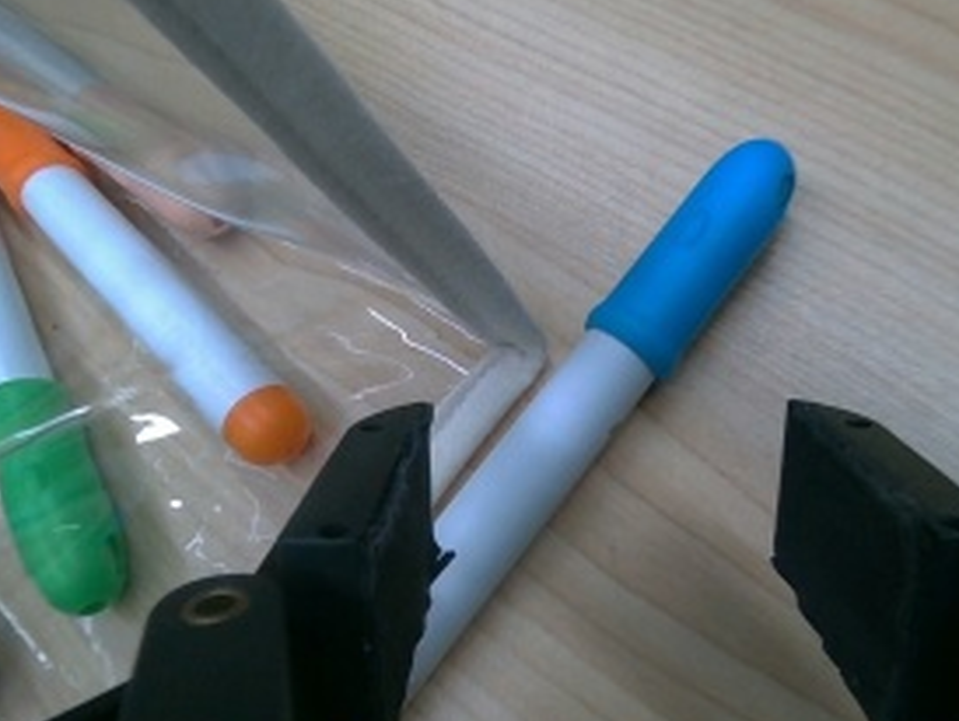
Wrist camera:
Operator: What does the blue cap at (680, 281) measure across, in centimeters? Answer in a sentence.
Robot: The true width of the blue cap at (680, 281) is 1.5 cm.
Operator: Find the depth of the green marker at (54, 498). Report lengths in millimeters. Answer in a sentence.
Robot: The green marker at (54, 498) lies at roughly 138 mm from the camera.
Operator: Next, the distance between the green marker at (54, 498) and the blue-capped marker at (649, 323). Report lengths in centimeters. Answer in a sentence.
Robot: The distance of the green marker at (54, 498) from the blue-capped marker at (649, 323) is about 11.1 cm.
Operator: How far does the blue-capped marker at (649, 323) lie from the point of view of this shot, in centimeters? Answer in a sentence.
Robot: The camera is separated from the blue-capped marker at (649, 323) by 12.5 cm.
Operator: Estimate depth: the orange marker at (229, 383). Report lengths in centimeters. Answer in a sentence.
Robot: Relative to the camera, the orange marker at (229, 383) sits at a depth of 13.8 cm.
